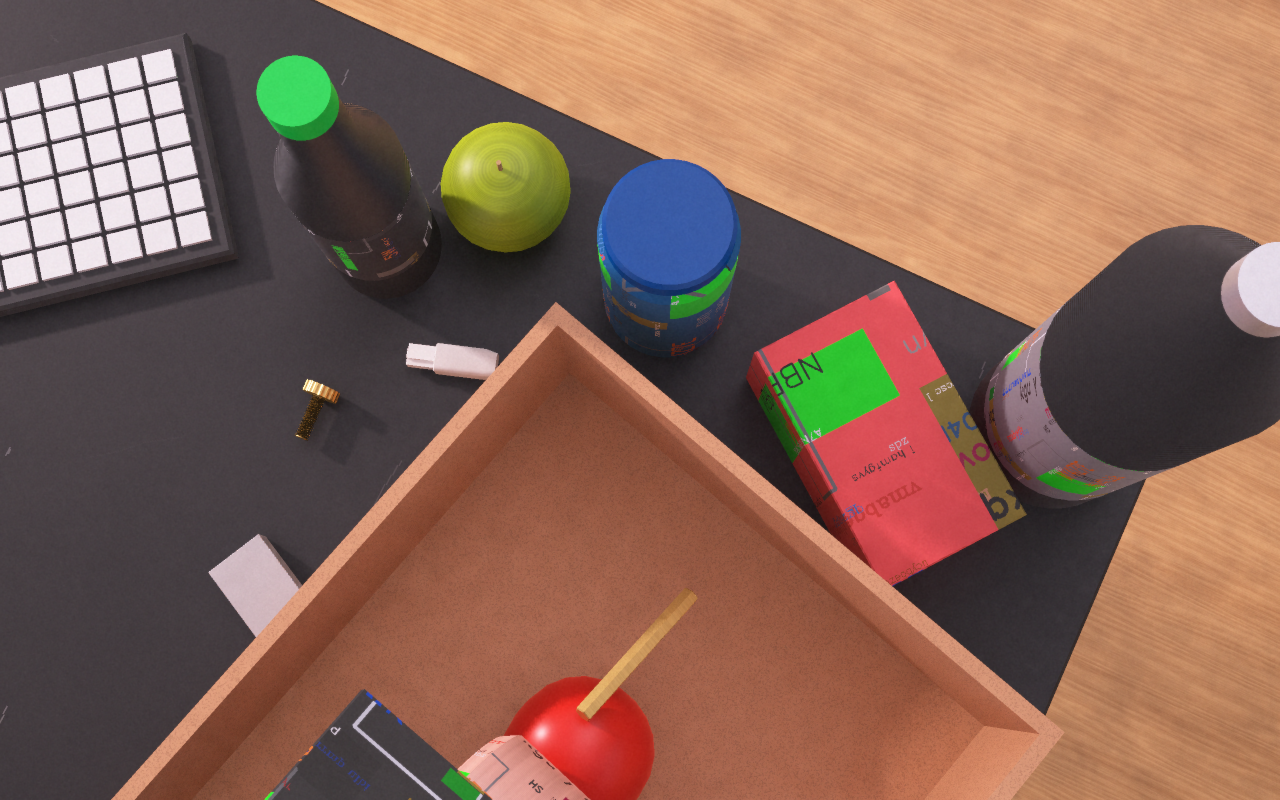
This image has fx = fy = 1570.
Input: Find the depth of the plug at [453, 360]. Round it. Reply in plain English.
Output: Around 84 centimeters.
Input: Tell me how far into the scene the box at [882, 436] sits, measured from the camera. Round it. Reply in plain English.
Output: About 77 centimeters from the camera.
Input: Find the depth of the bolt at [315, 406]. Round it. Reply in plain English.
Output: It's about 83 centimeters away.
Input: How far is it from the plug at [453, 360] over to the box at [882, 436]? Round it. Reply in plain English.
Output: That's roughly 23 centimeters.
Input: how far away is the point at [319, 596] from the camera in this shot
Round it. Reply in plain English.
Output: The point at [319, 596] sits about 72 centimeters away.
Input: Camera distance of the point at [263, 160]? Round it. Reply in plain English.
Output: I'd say 87 centimeters.
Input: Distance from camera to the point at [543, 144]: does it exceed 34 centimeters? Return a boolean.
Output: True
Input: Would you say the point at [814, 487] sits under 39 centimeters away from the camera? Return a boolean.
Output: False
